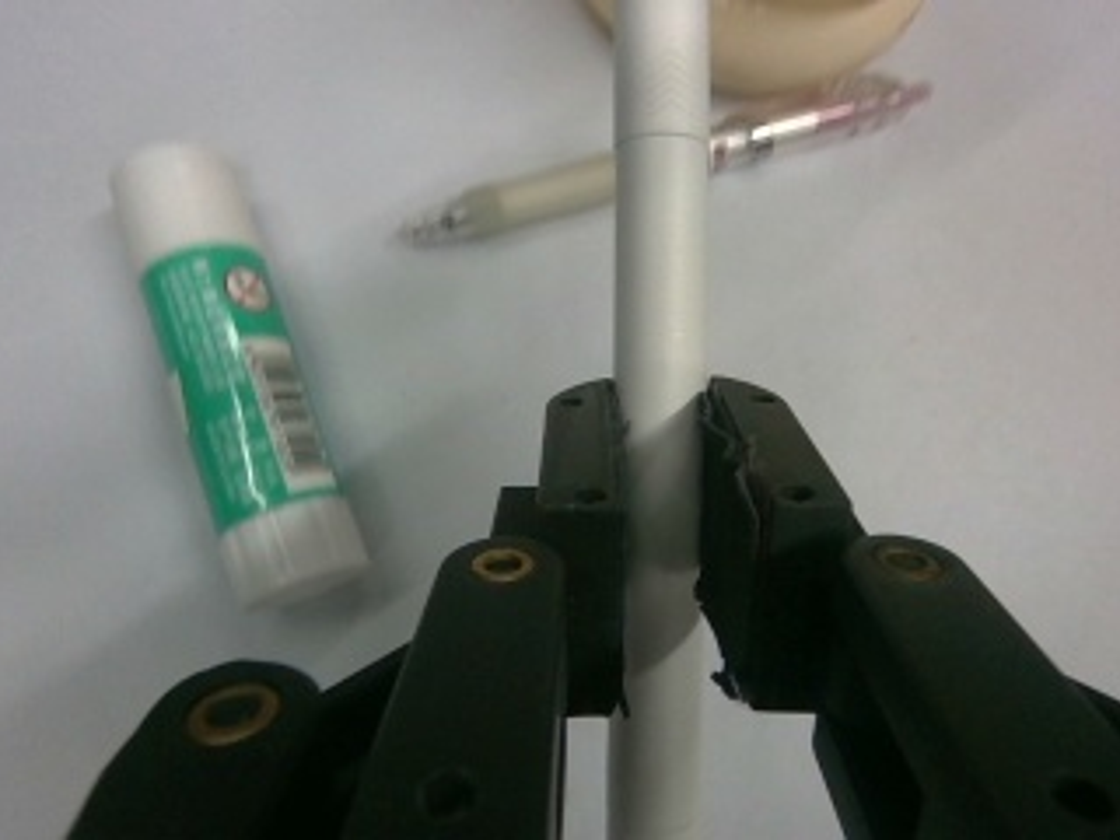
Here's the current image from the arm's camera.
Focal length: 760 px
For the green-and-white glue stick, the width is 21 millimeters.
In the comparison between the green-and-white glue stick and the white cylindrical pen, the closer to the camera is the white cylindrical pen.
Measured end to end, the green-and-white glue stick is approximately 97 millimeters.
